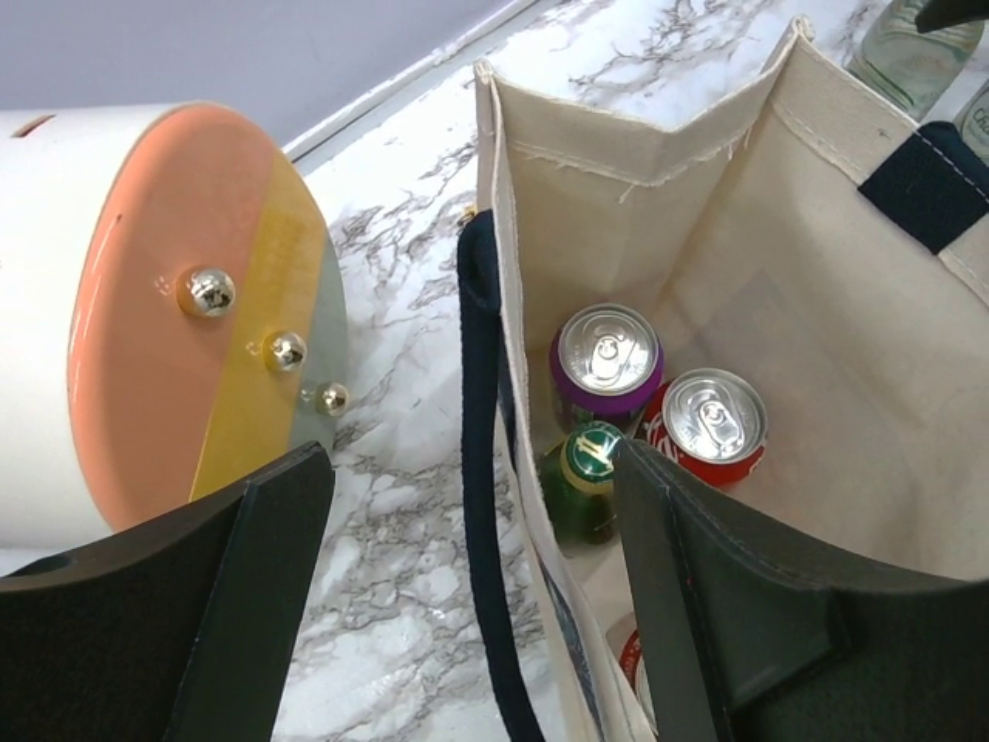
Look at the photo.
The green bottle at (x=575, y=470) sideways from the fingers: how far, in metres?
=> Right by 0.04 m.
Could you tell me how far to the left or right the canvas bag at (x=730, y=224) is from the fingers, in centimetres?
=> Right by 13 cm.
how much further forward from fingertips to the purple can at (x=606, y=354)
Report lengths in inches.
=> About 6 in.
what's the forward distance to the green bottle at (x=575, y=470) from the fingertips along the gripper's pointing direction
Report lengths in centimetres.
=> About 5 cm.
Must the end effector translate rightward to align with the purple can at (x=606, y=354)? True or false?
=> True.
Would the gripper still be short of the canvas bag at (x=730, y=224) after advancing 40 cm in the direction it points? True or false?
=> False.
